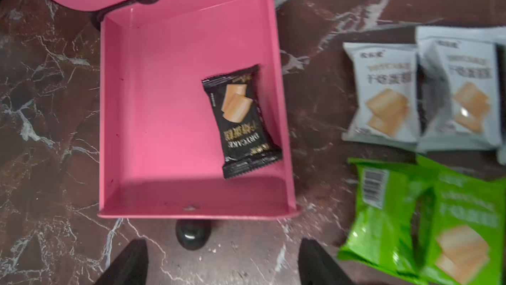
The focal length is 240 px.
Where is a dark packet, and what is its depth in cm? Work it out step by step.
Pixel: (250, 149)
Endpoints: (229, 73), (254, 169)
Span in the image = √((254 - 229)² + (169 - 73)²) = 99 px
True span ≈ 8.0 cm
Depth = focal length · true span / span in the image = 240 · 8.0 / 99 = 19.4 cm
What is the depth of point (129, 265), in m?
0.078
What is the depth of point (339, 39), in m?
0.213
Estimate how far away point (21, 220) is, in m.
0.299
